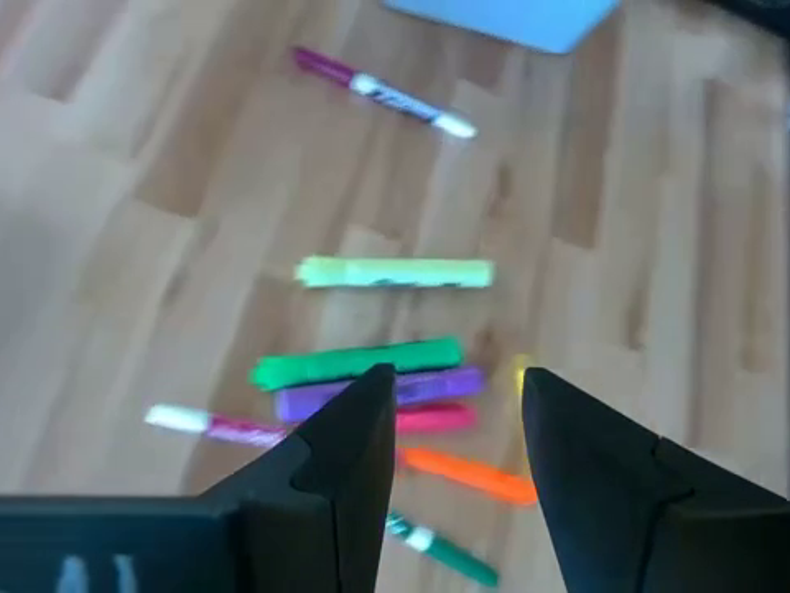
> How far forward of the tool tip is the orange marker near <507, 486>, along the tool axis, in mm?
164 millimeters
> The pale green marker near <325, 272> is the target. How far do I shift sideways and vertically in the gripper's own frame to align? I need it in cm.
left by 6.9 centimeters, down by 3.7 centimeters
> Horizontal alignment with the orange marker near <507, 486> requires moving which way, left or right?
right
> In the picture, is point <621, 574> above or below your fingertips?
below
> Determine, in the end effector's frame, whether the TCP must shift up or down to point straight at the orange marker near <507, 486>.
down
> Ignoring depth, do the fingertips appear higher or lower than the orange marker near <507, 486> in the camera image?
higher
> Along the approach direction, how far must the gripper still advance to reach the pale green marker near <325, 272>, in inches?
8.2 inches
